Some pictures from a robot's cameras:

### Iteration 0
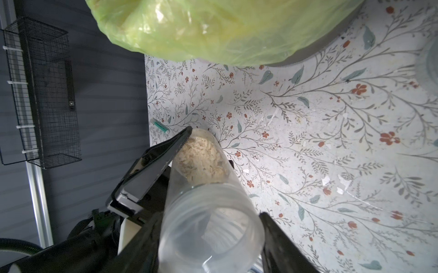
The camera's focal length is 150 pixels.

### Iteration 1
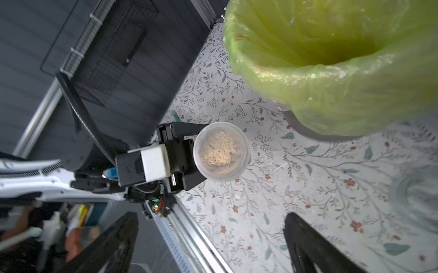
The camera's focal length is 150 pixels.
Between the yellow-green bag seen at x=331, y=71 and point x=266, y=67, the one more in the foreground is the yellow-green bag seen at x=331, y=71.
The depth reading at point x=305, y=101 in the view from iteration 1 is sixteen centimetres.
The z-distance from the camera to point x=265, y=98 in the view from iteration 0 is thirty-three centimetres.
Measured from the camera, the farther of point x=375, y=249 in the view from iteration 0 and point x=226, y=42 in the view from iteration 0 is point x=375, y=249 in the view from iteration 0.
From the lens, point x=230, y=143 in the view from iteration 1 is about fifteen centimetres away.
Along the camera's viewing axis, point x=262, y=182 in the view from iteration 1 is forty-one centimetres out.
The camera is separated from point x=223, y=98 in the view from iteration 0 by forty-one centimetres.
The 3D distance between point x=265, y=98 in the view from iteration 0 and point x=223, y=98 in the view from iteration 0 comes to twelve centimetres.
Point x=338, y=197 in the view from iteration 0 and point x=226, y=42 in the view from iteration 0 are thirty-one centimetres apart.
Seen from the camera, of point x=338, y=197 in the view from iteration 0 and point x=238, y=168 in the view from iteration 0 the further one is point x=238, y=168 in the view from iteration 0.
